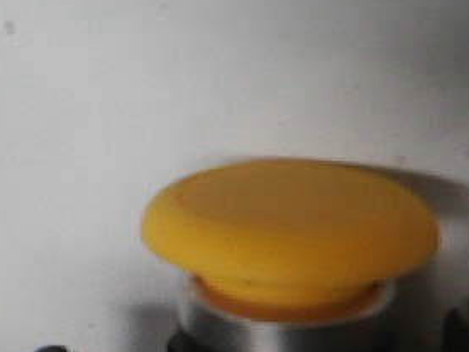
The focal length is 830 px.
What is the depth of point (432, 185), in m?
0.124
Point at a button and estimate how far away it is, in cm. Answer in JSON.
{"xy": [281, 237], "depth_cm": 9.4}
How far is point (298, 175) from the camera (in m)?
0.116
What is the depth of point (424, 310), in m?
0.128
